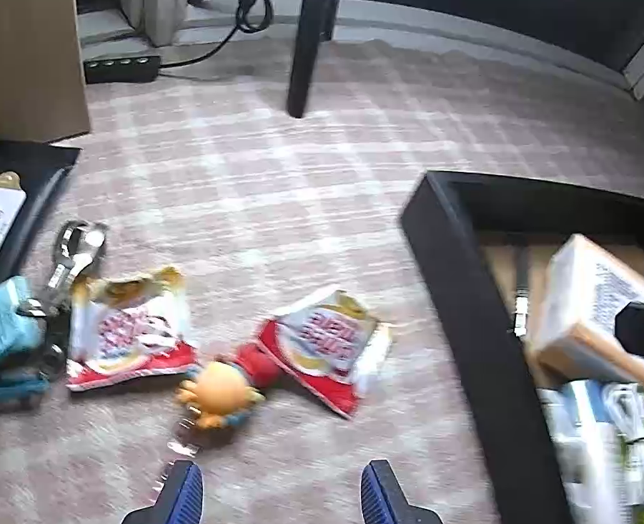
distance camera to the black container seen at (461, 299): 22.9 cm
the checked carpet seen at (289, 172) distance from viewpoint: 27.7 cm
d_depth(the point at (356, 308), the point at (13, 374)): 6.0 cm
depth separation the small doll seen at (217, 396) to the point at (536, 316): 9.6 cm
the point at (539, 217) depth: 30.7 cm
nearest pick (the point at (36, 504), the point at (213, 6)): the point at (36, 504)
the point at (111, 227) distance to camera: 22.3 cm
